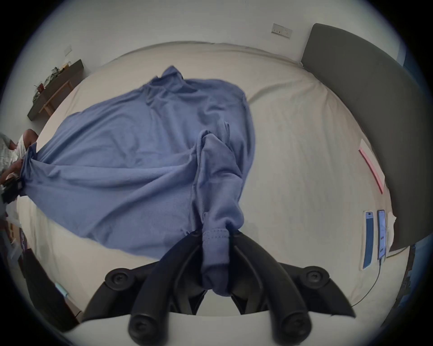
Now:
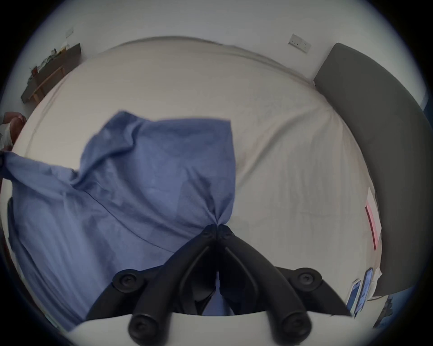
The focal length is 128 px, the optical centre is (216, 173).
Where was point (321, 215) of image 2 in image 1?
[306, 136]
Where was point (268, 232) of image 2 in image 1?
[264, 136]
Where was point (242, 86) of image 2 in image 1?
[236, 71]
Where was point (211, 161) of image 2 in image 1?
[222, 102]
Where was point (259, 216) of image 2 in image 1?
[256, 128]
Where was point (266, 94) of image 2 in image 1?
[254, 74]
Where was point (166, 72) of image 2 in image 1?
[179, 68]
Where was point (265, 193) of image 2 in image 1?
[257, 118]
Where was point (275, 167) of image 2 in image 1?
[262, 108]
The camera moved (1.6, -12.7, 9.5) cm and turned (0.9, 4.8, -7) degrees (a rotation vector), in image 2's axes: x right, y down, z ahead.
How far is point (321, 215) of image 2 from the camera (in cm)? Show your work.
Match in image 1: (306, 136)
Lens distortion: too large to triangulate
Depth by eye ≈ 16.3 cm
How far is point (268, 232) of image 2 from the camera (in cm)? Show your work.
Match in image 1: (264, 136)
Lens distortion: too large to triangulate
Depth by eye ≈ 13.8 cm
